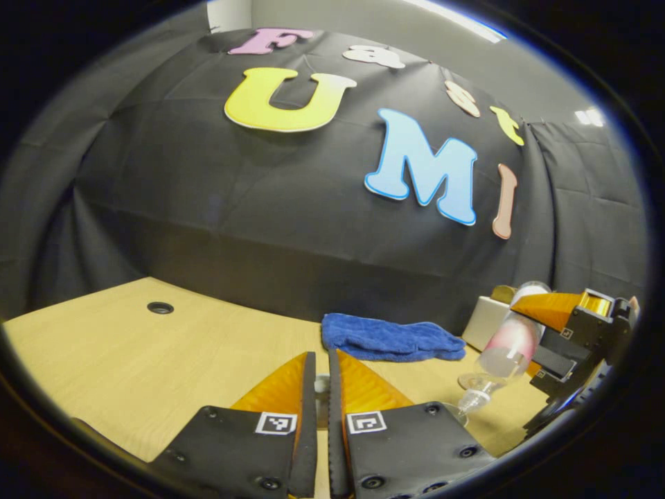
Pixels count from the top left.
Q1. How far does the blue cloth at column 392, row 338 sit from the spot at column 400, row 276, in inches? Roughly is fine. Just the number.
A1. 7

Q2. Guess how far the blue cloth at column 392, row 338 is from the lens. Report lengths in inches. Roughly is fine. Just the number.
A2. 18

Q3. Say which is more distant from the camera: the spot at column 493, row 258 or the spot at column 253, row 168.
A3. spot at column 493, row 258

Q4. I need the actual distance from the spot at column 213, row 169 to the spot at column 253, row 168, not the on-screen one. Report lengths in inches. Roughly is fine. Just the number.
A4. 4

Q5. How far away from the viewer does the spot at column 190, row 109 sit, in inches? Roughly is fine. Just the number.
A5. 17

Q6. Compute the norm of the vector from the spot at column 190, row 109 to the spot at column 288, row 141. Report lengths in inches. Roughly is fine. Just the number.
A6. 14

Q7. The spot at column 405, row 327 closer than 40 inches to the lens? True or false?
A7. True.

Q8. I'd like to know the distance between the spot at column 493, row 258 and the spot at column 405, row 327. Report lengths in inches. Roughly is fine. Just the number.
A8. 16

